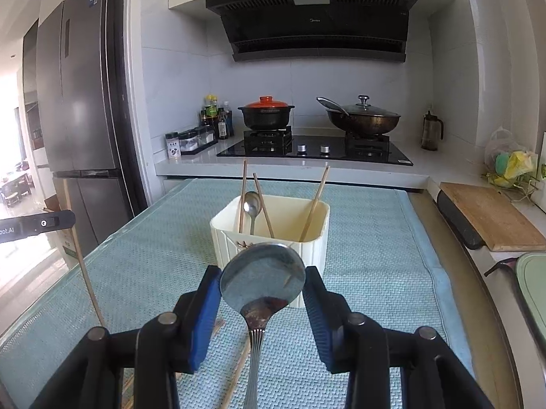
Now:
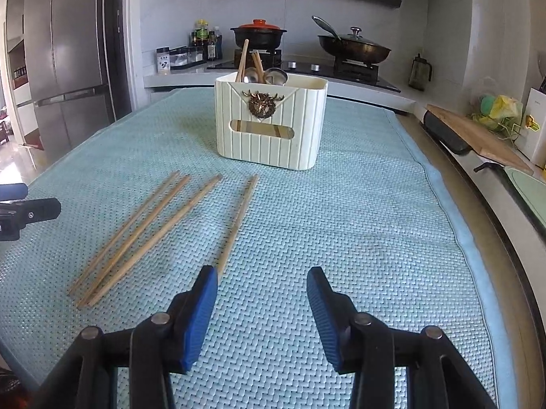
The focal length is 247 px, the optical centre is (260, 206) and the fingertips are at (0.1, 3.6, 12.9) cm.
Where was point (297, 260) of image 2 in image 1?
out of view
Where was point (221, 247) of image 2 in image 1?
[221, 398]
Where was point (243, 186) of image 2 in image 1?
[243, 333]
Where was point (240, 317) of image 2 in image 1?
out of view
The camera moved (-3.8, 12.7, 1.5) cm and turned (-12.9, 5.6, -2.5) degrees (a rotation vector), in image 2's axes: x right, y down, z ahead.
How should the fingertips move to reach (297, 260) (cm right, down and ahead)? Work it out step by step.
In image 1: out of view, so can't triangulate
Depth by eye ≈ 23.3 cm
Right of the camera ≈ 3.6 cm
Down from the camera ≈ 5.3 cm
Offset = (right, down, depth) - fingertips = (3.6, 5.3, 23.3) - (0.1, 3.6, 12.9) = (3.5, 1.7, 10.4) cm
Is that point where the fingertips would close? no
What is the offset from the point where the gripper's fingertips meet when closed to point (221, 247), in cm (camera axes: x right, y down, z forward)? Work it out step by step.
In image 1: (221, 398)
Lens distortion: too large to triangulate
Depth by eye ≈ 24.3 cm
Right of the camera ≈ -4.0 cm
Down from the camera ≈ 4.2 cm
Offset = (right, down, depth) - fingertips = (-4.0, 4.2, 24.3) - (0.1, 3.6, 12.9) = (-4.1, 0.6, 11.4) cm
Is that point where the fingertips would close? no
